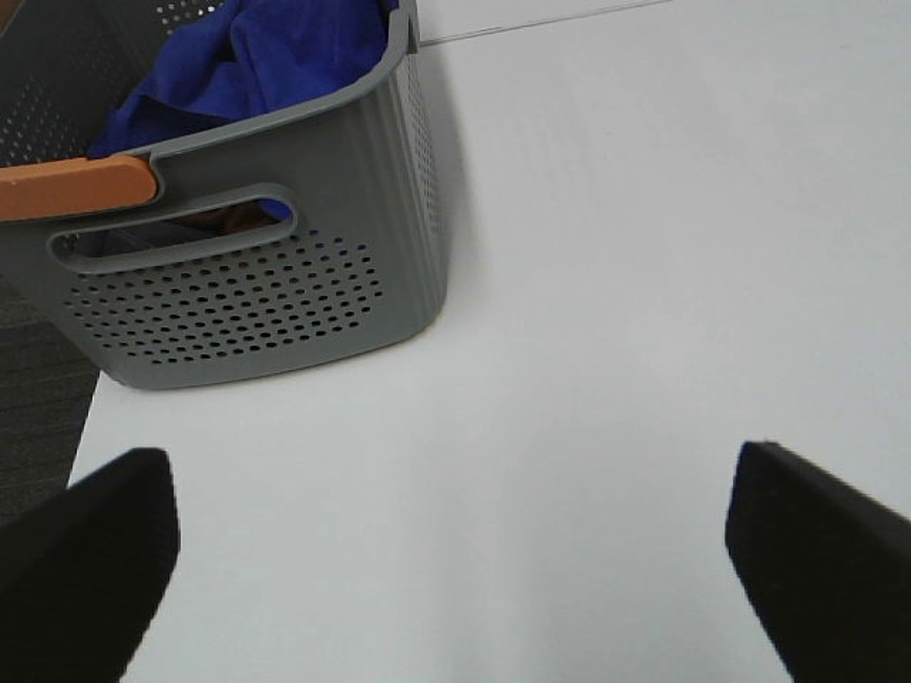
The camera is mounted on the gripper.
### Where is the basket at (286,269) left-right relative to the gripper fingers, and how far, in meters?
Something like 0.086 meters left.

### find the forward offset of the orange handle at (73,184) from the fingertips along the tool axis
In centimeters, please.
Looks like 20.8 centimeters.

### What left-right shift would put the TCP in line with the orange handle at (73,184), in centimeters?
For the orange handle at (73,184): 16.2 centimeters left.

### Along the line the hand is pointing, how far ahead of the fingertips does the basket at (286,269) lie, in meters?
Around 0.264 meters forward.

